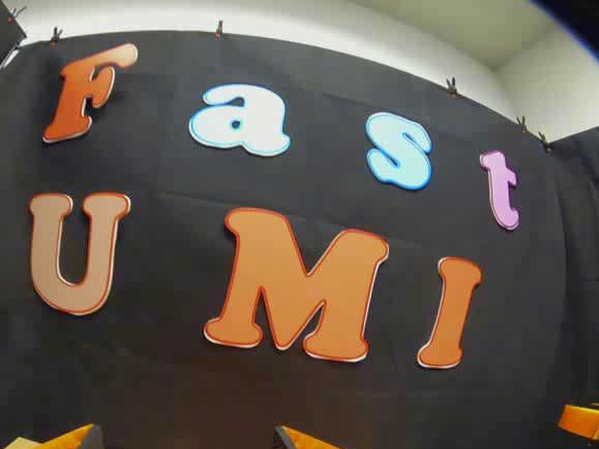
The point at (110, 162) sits 68.7 centimeters from the camera.
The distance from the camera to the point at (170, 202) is 69.1 centimeters.
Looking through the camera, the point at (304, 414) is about 64.4 centimeters away.
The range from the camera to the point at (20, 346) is 51.4 centimeters.
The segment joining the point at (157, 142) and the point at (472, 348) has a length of 105.8 centimeters.
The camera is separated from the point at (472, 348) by 83.0 centimeters.
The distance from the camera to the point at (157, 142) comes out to 73.0 centimeters.
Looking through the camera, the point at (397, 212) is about 84.3 centimeters away.
